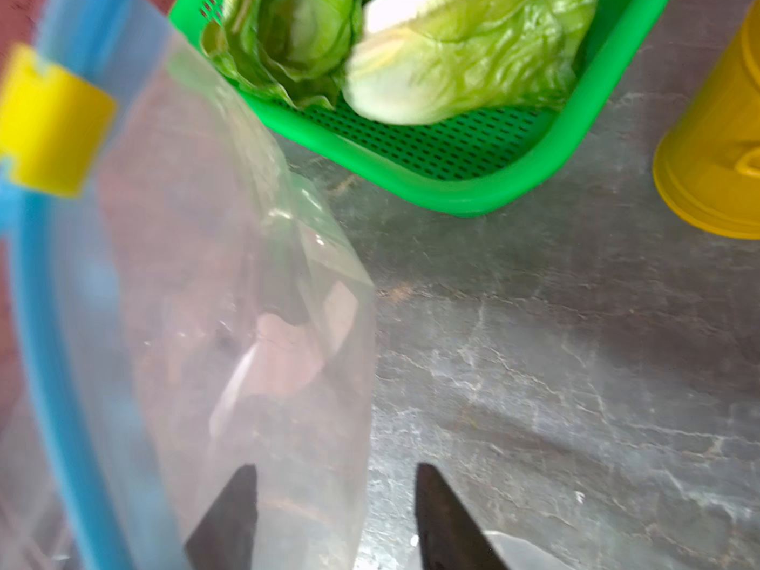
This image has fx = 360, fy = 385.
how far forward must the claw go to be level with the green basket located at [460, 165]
24.2 centimeters
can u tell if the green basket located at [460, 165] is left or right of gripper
right
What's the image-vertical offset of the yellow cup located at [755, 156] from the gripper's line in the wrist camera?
6.2 centimeters up
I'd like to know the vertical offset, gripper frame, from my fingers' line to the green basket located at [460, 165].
3.6 centimeters up
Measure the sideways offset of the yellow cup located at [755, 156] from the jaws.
19.4 centimeters right
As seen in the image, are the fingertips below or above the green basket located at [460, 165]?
below
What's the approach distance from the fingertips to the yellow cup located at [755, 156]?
11.2 centimeters
